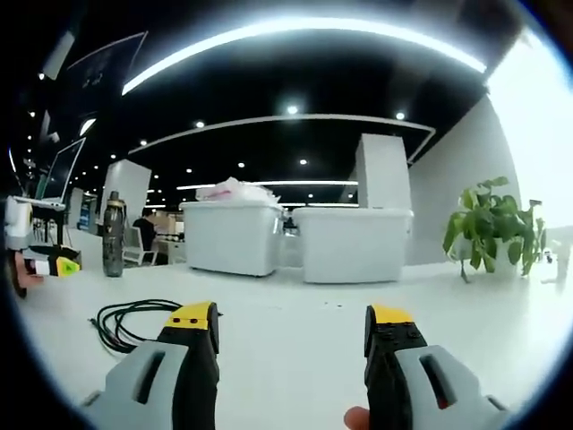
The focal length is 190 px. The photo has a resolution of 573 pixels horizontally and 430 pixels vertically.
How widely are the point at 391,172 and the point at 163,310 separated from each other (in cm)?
302.8

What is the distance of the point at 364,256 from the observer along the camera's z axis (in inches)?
21.92

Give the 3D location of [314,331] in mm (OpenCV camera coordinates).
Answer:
(28, 178, 252)

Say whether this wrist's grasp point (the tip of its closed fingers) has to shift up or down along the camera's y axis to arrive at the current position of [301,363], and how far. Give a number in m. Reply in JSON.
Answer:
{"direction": "down", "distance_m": 0.110}

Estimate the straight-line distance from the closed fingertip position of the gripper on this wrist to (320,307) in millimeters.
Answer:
273

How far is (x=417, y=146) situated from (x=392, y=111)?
4.153ft

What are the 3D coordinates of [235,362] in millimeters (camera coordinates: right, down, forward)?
(-67, 163, 155)

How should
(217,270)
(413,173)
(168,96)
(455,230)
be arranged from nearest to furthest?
(455,230)
(217,270)
(168,96)
(413,173)

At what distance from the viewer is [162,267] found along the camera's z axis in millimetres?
615

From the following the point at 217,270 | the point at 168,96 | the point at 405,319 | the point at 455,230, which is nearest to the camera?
the point at 405,319

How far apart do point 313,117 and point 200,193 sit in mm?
2398

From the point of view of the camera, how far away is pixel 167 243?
259.7cm

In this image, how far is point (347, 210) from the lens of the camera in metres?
0.56

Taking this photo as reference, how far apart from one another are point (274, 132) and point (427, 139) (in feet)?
9.85

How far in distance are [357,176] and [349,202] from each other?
1.76 meters

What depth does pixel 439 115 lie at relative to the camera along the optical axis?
213.4 centimetres

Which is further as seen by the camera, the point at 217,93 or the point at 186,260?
the point at 217,93

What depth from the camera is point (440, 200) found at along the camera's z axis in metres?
2.60

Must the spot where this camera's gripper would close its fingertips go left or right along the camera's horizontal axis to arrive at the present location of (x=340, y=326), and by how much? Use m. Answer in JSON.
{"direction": "right", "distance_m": 0.061}

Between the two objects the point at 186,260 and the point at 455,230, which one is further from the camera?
the point at 186,260

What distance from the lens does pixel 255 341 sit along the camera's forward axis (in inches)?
8.26

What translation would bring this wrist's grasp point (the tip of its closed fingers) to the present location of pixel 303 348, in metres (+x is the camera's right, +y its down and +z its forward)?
(-0.002, 0.114, 0.070)

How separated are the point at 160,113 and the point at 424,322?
3.99m

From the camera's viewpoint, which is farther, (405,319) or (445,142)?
(445,142)

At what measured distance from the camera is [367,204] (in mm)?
2644

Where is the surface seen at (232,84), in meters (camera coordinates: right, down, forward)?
(-0.914, -1.870, 2.123)

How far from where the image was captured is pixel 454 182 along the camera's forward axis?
218.7 cm
